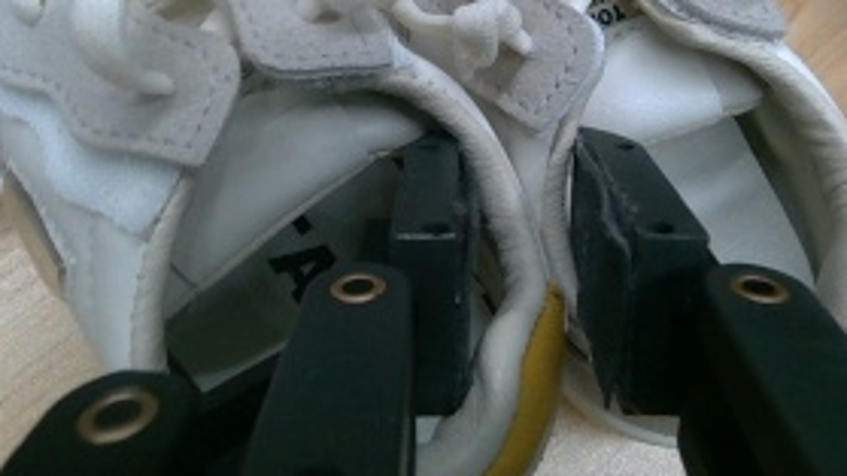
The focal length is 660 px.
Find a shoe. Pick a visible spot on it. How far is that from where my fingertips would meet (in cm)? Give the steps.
Where the fingertips would meet: pixel (511, 189), depth ≈ 11.4 cm
Shoe: pixel (189, 122), depth ≈ 8.1 cm
Forward = object depth − fingertip depth = 8.1 − 11.4 = -3.3 cm
Right of the fingertips ≈ -4.2 cm
Down from the fingertips ≈ -1.0 cm
Straight-line distance = √(forward² + right² + down²) = √((-3.3)² + (-4.2)² + (-1.0)²) = 5.4 cm
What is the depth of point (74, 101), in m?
0.08
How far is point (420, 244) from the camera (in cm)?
7.5
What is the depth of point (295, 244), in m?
0.10
